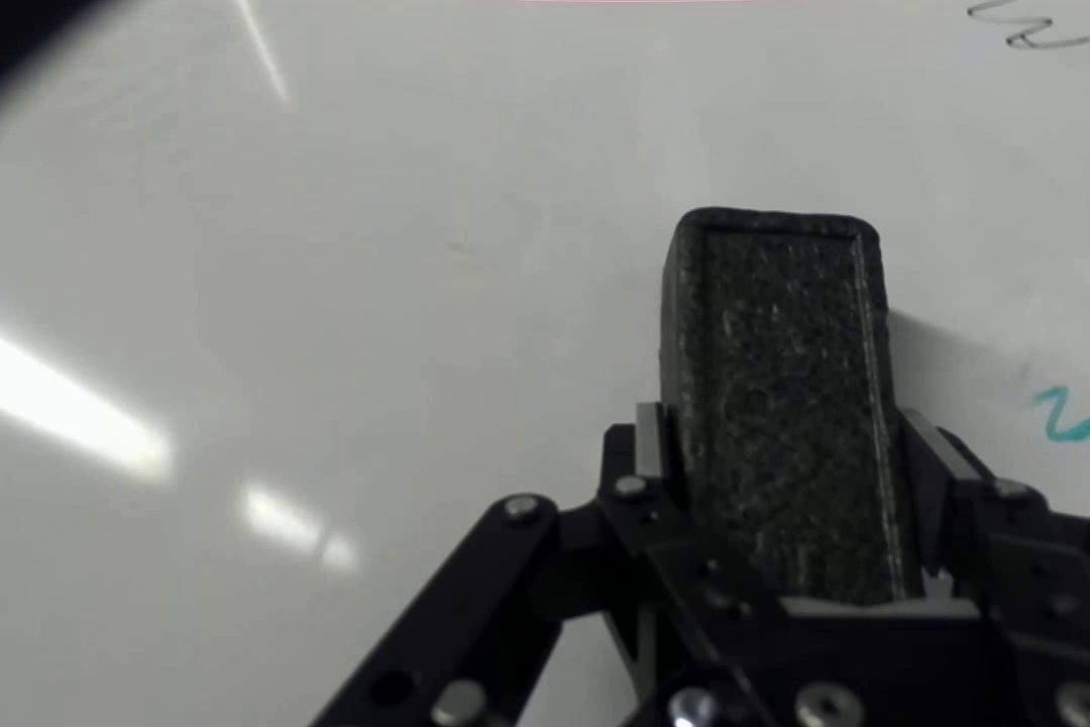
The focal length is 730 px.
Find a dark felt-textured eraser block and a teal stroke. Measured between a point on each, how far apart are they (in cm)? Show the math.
Dark felt-textured eraser block: at (773, 321), depth ≈ 15.5 cm
Teal stroke: at (1078, 432), depth ≈ 20.7 cm
Offset across the image ≈ 9.9 cm
Depth offset = 20.7 - 15.5 = 5.2 cm
Total distance = √(offset across the image² + depth offset²) = √(9.9² + 5.2²) = 11.2 cm
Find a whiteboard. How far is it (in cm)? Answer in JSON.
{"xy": [347, 198], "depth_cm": 19.8}
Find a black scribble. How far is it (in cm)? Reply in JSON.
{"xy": [1020, 41], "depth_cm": 26.7}
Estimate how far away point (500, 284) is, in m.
0.195
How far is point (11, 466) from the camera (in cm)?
16.3
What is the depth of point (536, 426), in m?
0.183
